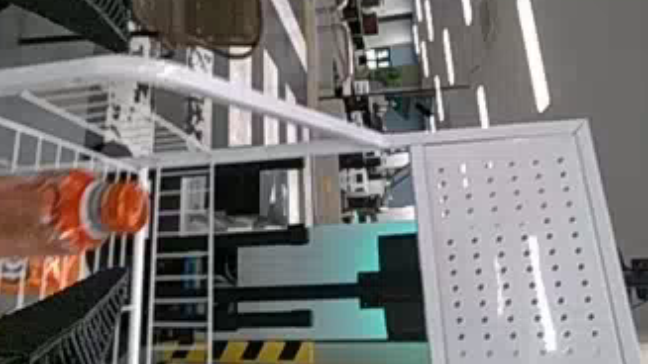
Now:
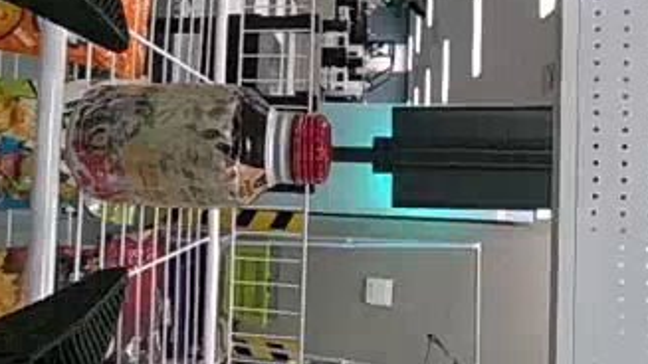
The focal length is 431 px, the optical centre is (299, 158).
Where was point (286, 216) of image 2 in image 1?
[294, 346]
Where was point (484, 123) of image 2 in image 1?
hidden
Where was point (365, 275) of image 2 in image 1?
out of view
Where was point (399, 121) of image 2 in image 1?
[384, 253]
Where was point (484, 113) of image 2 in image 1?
hidden
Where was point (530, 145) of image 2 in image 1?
hidden
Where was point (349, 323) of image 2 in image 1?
out of view
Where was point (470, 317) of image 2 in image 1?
out of view
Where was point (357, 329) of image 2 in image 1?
out of view
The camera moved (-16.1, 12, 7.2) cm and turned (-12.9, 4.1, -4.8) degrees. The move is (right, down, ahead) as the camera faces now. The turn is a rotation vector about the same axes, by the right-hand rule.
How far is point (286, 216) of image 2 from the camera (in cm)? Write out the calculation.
Same point in image 1: (294, 346)
Lens distortion: small
With the camera's turn undone = (294, 346) rotated by (12.9, -4.1, 4.8) degrees = (254, 238)
Shift in x = 254 - 286 = -32 px
Pixels from centre = 254 - 299 = -45 px
Depth = (focal length * move right - pixels from centre * move ahead) / shift = (431 * (-16.1) - (-45) * 7.2) / (-32) = (-6939.1 - (-324)) / (-32) = -6615.1 / (-32) = 206.7 cm
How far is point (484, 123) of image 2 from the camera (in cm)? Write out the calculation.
Same point in image 1: hidden, so can't triangulate
Depth by eye ≈ 136.2 cm
